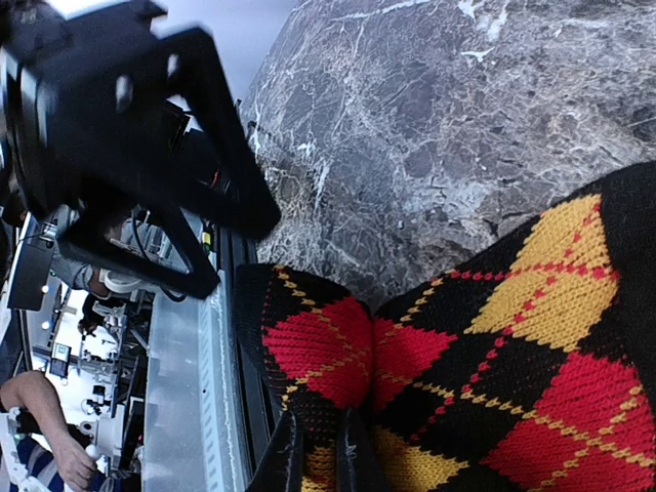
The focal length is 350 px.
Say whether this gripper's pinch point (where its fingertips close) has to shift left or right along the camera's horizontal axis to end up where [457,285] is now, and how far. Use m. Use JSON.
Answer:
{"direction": "right", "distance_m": 0.036}

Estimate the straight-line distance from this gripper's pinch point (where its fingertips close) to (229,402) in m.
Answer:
0.14

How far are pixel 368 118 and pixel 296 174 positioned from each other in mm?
65

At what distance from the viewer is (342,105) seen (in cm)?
17.9

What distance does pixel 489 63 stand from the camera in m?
0.10

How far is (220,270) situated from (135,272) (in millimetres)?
149

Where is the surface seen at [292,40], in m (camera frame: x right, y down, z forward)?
(-0.026, -0.205, 0.309)

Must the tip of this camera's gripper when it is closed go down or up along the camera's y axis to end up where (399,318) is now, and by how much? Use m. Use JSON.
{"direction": "up", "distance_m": 0.032}

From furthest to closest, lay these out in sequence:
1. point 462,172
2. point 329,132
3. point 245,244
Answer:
1. point 245,244
2. point 329,132
3. point 462,172

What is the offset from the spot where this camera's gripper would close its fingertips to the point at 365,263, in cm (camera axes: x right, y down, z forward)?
(1.7, -4.6, 3.6)

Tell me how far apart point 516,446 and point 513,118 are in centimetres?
8.5

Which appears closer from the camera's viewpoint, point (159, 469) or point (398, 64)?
point (398, 64)

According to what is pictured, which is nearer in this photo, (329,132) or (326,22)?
(329,132)

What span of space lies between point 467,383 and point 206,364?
23.5 centimetres

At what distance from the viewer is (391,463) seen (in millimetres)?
80

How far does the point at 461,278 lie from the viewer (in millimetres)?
86

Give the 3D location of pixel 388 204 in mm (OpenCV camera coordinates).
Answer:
(26, -15, 126)

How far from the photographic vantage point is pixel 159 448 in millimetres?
380

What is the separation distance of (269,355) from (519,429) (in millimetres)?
63

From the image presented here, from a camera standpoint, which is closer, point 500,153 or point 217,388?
point 500,153

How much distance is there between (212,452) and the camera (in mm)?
212

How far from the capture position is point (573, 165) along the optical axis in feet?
0.22

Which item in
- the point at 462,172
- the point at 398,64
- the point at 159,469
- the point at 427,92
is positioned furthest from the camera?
the point at 159,469

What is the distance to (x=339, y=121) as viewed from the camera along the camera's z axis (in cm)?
17.8

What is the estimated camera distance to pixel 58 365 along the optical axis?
2626 mm

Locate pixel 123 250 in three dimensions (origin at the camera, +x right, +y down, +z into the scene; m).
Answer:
(-0.084, 0.002, 0.136)

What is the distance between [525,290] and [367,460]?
0.166 ft
